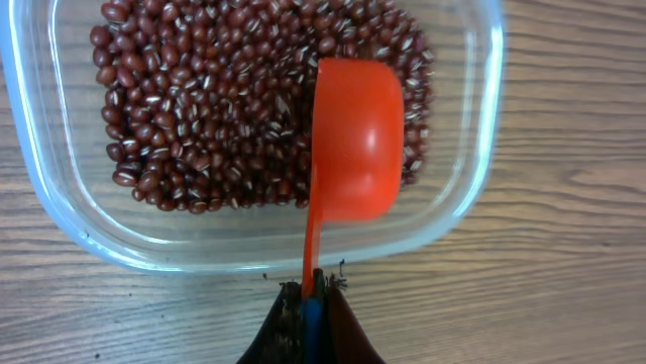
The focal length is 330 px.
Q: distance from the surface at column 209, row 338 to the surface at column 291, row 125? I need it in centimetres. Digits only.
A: 14.1
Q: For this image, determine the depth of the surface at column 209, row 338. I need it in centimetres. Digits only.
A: 19.9
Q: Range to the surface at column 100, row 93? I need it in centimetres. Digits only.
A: 15.6
